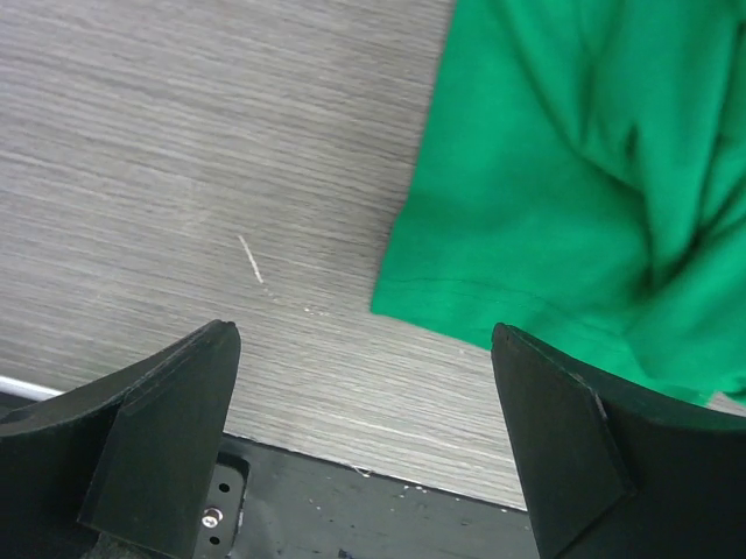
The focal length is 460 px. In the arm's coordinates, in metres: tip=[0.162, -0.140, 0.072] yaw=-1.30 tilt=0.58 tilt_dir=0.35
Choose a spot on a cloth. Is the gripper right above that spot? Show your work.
Cloth: pixel (574, 214)
Spot straight below the gripper: (372, 282)
Gap right in the picture: about 0.084 m
Gap up in the picture: about 0.033 m
Picture right, in the arm's axes = (cos(yaw), sin(yaw)) = (cos(-1.30), sin(-1.30)) = (0.267, -0.964)
Picture up, in the arm's axes = (-sin(yaw), cos(yaw)) = (0.964, 0.267)
Move = gap right * picture right + gap up * picture up = 0.084 * (0.267, -0.964) + 0.033 * (0.964, 0.267) = (0.054, -0.072) m
New position = tip + move = (0.162, -0.140) + (0.054, -0.072) = (0.216, -0.212) m
Distance to move = sqrt(0.054^2 + (-0.072)^2) = 0.090 m
Lined up (within 0.02 m)? 0.090 >= 0.02, so no
